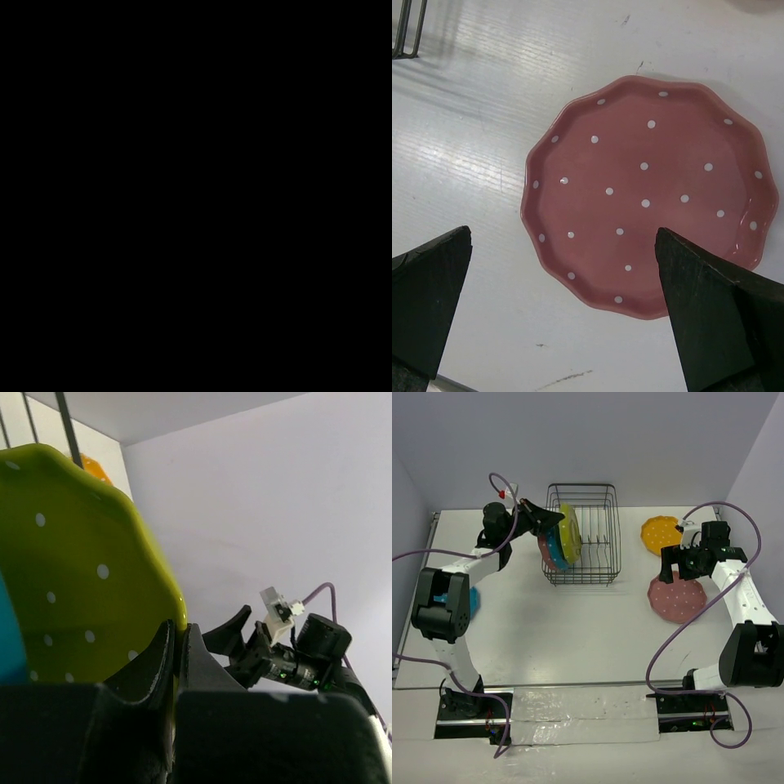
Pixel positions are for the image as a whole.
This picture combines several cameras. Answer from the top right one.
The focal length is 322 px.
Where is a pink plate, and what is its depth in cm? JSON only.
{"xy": [649, 187], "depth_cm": 26.3}
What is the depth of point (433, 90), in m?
0.28
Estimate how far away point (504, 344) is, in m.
0.34
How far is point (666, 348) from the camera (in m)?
0.30
